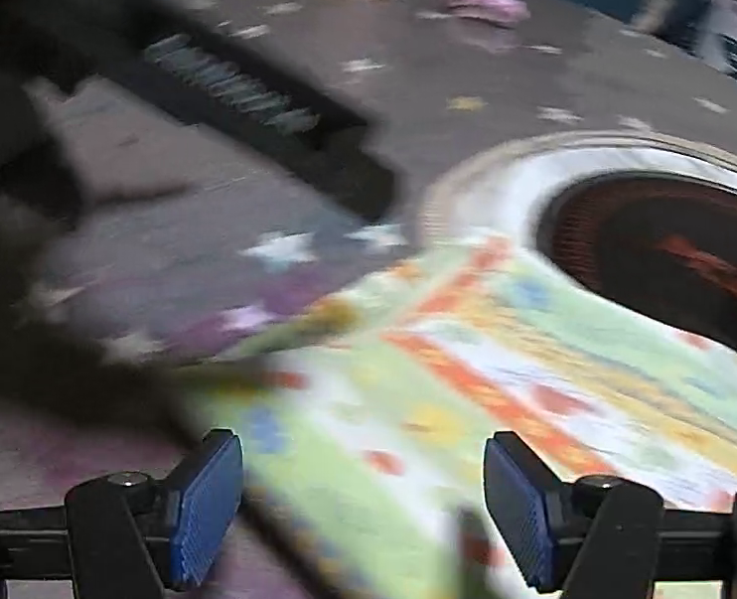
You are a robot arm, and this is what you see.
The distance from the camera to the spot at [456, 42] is 528mm.
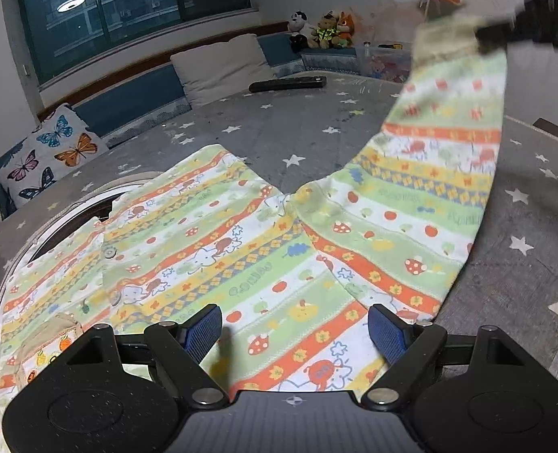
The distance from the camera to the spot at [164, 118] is 1701mm.
